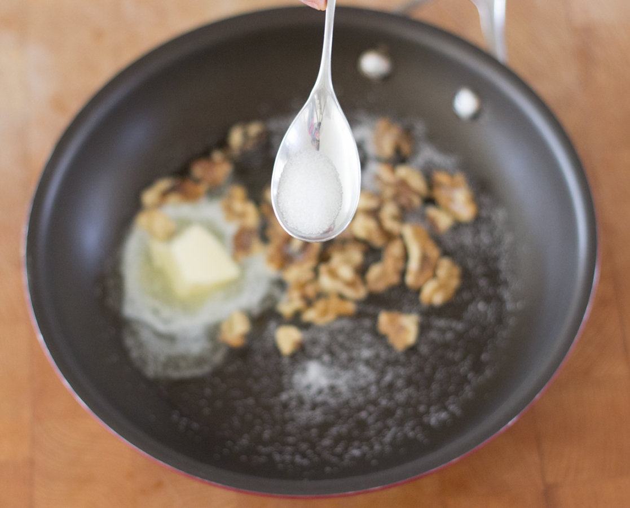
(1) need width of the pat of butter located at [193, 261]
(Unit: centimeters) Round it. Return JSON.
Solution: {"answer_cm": 3}
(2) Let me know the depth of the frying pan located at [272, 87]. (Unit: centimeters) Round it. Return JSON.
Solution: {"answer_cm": 44}
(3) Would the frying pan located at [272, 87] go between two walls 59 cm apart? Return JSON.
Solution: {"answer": true}
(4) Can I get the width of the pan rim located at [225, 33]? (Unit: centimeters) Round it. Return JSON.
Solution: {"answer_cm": 24}
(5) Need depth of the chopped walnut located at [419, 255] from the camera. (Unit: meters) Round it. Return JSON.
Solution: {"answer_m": 0.42}
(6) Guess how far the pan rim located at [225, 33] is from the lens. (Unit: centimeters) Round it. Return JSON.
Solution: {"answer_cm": 42}
